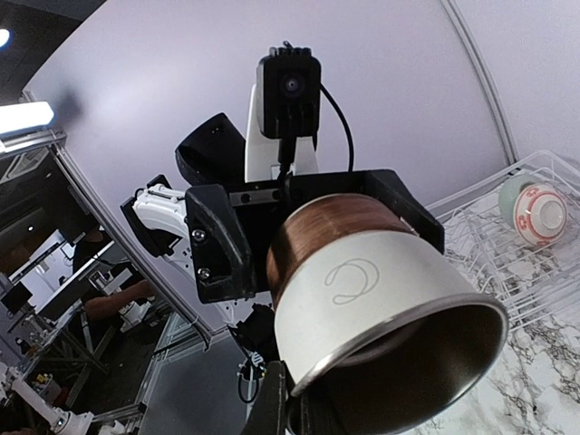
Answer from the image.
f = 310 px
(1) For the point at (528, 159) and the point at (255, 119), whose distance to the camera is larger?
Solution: The point at (528, 159).
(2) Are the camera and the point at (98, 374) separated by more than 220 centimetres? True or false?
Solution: True.
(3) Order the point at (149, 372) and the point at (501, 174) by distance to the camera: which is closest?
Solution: The point at (501, 174).
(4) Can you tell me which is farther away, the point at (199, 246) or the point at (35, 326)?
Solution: The point at (35, 326).
